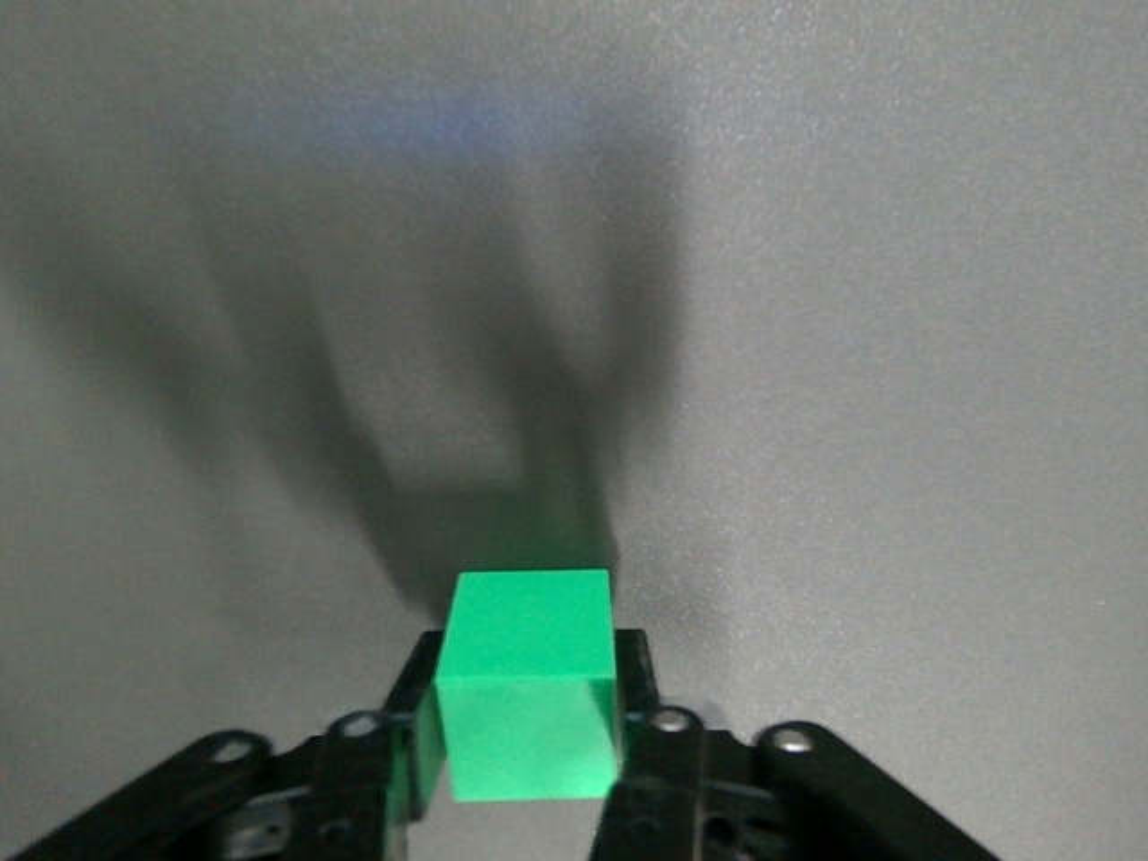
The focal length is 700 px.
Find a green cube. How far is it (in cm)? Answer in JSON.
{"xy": [524, 673], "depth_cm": 13.1}
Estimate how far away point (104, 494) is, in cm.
15.1
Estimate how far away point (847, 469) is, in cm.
15.0
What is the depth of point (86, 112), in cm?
11.8
